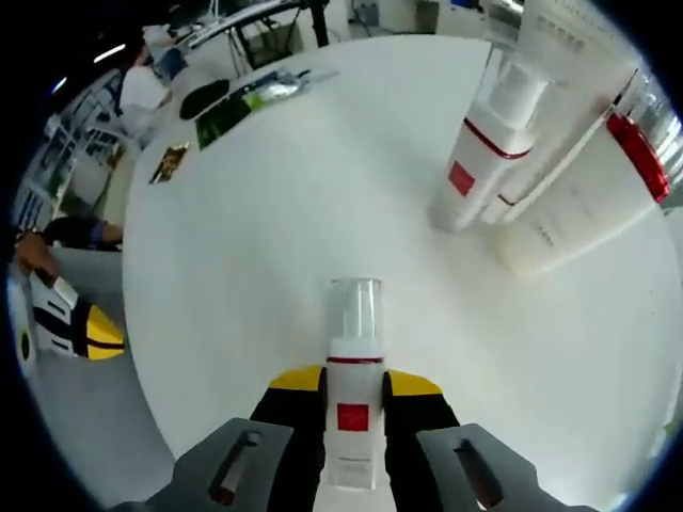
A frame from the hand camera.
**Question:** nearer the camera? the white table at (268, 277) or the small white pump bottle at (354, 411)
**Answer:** The small white pump bottle.

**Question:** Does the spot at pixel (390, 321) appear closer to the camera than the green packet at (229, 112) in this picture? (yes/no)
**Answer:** Yes.

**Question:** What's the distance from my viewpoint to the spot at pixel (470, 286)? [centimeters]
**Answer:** 13.4 cm.

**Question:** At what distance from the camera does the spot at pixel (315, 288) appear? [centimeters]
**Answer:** 14.0 cm.

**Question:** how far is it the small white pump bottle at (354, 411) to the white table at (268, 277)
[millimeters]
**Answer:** 99 mm.

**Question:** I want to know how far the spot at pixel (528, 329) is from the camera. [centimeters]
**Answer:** 12.1 cm.

